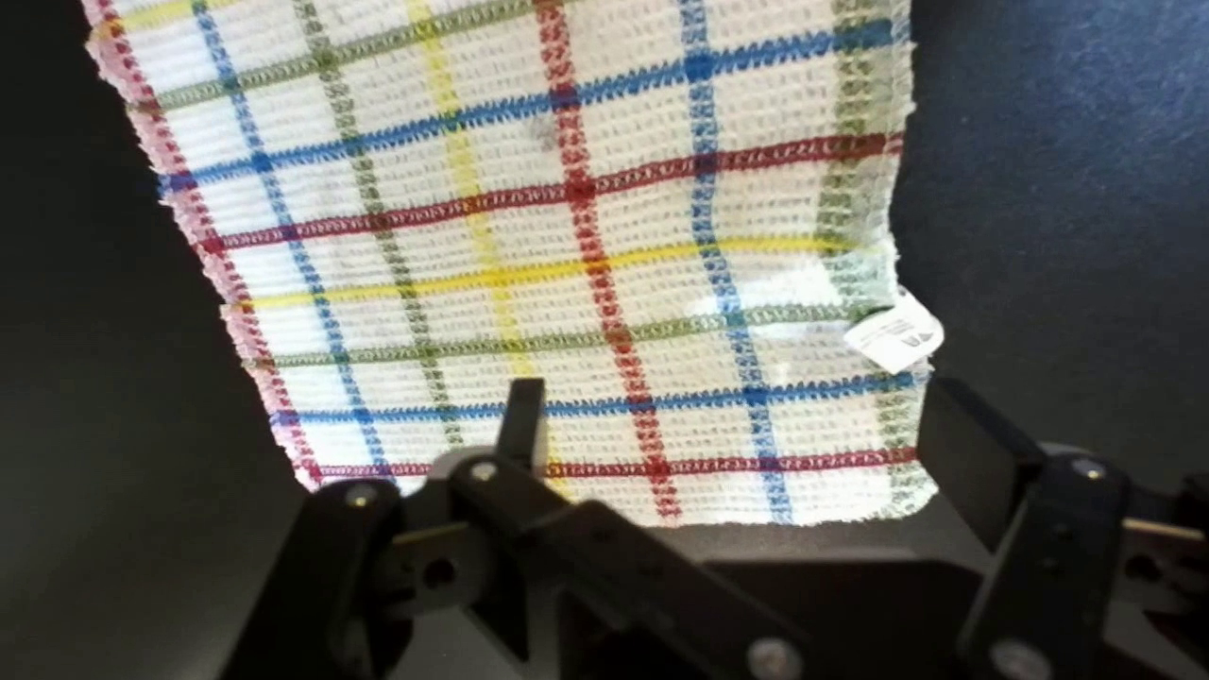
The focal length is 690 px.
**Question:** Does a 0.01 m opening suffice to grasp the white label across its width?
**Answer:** No

